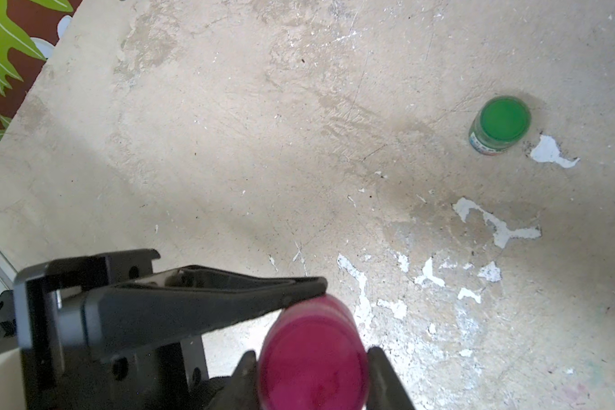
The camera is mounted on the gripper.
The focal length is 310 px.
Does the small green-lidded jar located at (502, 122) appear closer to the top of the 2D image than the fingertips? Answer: yes
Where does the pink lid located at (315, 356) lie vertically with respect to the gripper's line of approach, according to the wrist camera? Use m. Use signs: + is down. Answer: -0.009
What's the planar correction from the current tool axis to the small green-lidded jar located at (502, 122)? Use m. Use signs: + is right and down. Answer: [0.135, -0.033]
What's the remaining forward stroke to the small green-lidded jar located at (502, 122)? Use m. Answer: 0.153
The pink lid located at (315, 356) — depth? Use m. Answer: 0.088
